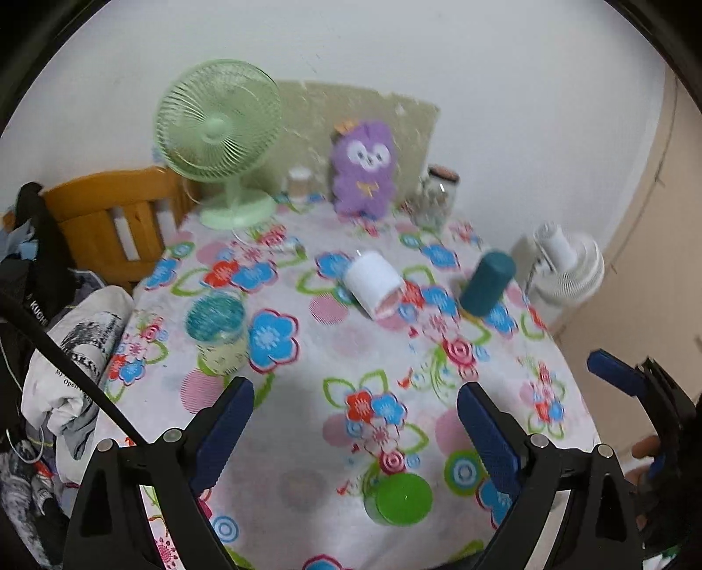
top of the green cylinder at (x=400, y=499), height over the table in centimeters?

4.7 cm

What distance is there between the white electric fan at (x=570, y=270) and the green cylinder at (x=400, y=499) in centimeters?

84.2 cm

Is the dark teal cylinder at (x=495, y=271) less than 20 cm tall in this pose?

yes

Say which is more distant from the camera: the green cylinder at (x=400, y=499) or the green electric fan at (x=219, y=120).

the green electric fan

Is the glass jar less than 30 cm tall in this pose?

yes

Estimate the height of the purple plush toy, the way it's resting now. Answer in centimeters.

18.7 cm

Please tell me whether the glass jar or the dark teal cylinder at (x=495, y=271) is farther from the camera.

the glass jar

